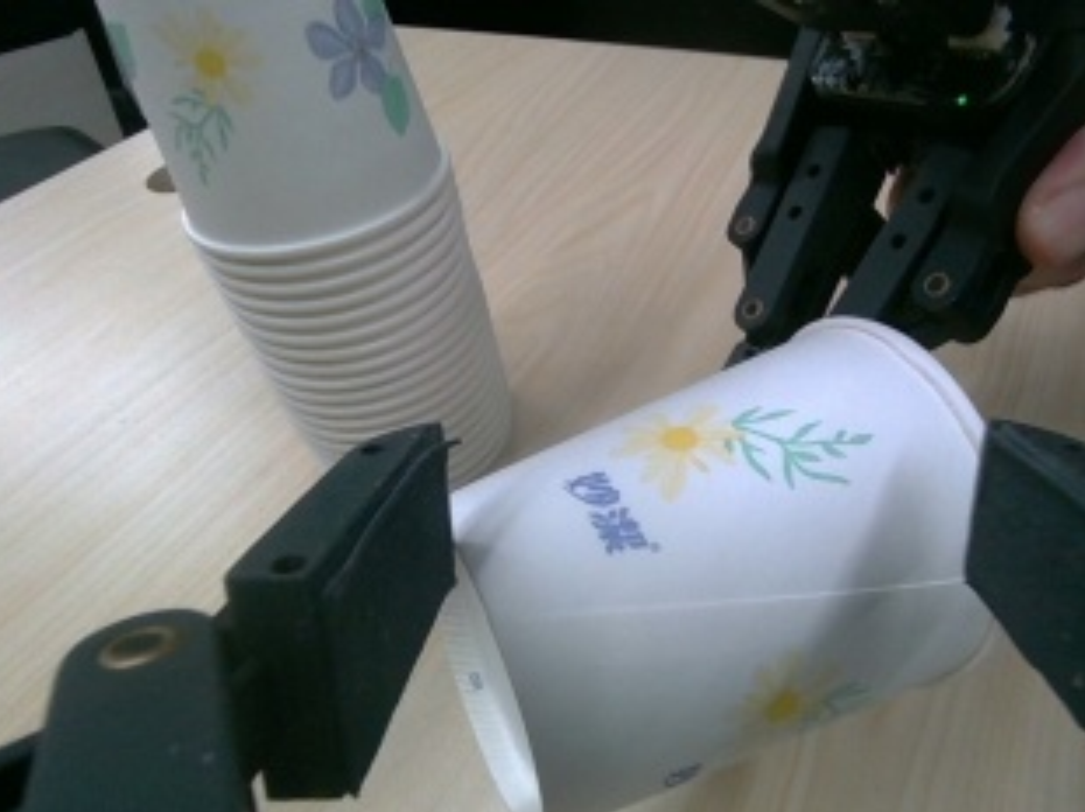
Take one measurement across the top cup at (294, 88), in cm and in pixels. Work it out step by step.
Actual size ≈ 5.9 cm
Edges: (159, 143), (396, 48)
Size in pixels = sqrt((396 - 159)^2 + (143 - 48)^2) = 255 px
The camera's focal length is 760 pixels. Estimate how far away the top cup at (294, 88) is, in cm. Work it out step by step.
Depth = focal length * actual size / size in pixels = 760 * 5.9 / 255 = 17.6 cm
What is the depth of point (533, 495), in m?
0.098
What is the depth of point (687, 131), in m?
0.441
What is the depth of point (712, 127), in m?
0.444
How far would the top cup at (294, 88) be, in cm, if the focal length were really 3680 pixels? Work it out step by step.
Depth = focal length * actual size / size in pixels = 3680 * 5.9 / 255 = 85.1 cm
